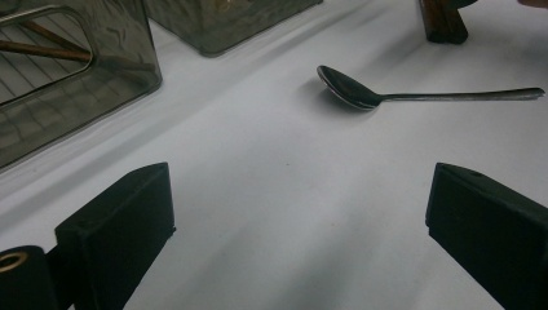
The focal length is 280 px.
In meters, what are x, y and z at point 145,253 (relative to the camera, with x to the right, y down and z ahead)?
(-0.035, 0.026, 0.075)

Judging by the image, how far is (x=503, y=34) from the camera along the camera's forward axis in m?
0.274

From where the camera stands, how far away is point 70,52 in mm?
179

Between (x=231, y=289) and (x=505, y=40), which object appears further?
(x=505, y=40)

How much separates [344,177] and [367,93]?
0.220ft

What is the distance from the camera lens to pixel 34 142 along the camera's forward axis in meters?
0.138

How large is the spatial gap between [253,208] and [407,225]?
0.258 feet

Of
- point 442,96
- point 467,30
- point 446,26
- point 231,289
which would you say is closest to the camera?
point 231,289

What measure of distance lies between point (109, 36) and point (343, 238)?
150 millimetres

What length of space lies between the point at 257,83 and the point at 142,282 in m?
0.136

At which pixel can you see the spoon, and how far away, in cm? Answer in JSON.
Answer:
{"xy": [352, 93], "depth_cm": 17.8}

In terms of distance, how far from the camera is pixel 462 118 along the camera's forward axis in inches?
7.67

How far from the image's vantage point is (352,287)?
12.2 centimetres

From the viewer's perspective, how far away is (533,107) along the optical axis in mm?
210

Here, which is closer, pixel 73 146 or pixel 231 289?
pixel 231 289

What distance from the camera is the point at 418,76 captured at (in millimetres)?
218

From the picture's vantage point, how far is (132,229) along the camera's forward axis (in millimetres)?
69

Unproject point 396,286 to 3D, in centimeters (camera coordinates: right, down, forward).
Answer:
(5.4, 5.8, 12.4)
